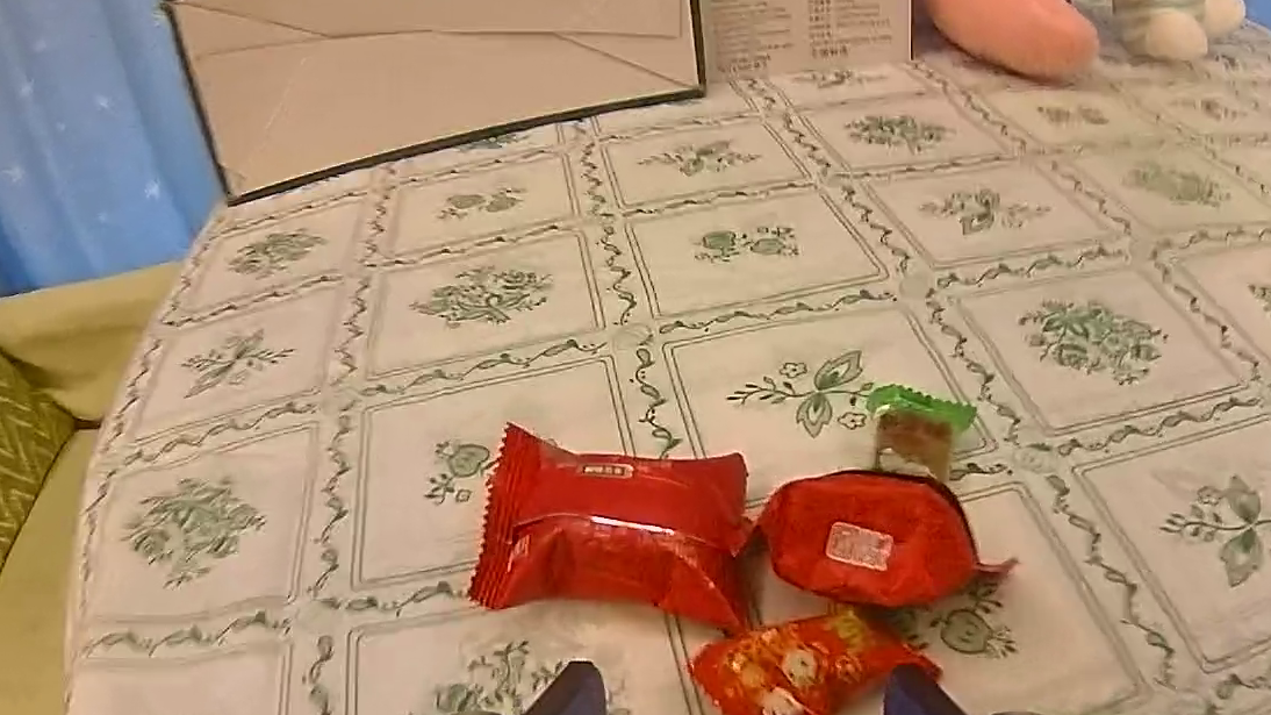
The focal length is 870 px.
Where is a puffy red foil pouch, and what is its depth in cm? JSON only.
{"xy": [569, 524], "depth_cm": 19.9}
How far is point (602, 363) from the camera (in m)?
0.28
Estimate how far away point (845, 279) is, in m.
0.31
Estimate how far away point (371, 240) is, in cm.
35.3
